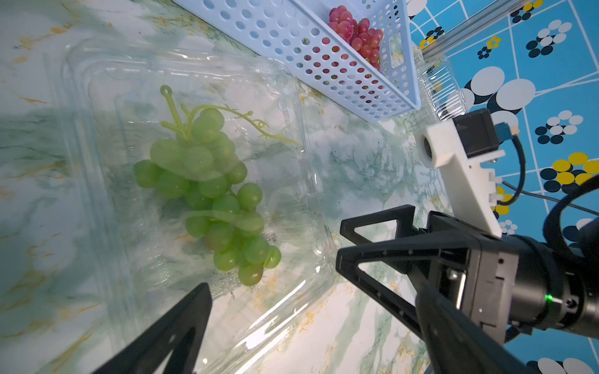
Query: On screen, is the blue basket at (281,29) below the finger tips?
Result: No.
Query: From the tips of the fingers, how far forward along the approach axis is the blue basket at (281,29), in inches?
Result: 7.4 inches.
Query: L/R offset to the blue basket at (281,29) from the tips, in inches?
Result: Something like 1.1 inches to the left.
